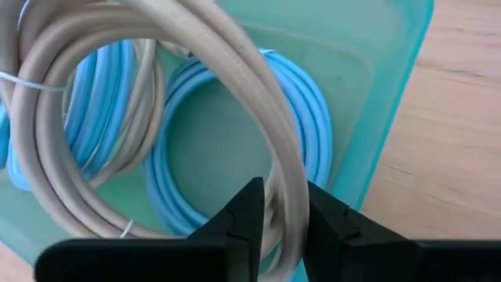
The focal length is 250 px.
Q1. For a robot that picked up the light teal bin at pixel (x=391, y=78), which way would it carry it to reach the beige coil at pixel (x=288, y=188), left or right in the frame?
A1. Left.

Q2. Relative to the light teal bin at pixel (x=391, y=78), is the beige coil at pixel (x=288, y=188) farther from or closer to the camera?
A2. Closer.

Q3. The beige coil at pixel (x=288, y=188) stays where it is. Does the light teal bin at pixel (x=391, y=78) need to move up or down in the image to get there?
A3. Down.

